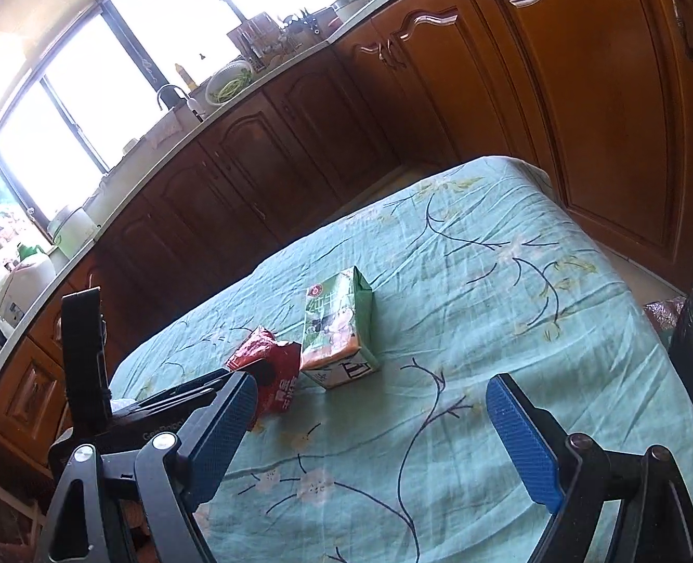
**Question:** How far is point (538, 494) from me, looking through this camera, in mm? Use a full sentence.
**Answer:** The depth of point (538, 494) is 61 mm.

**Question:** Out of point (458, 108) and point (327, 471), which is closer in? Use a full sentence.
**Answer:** Between point (458, 108) and point (327, 471), the one closer to the camera is point (327, 471).

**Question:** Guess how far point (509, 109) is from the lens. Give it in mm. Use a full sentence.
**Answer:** The depth at point (509, 109) is 590 mm.

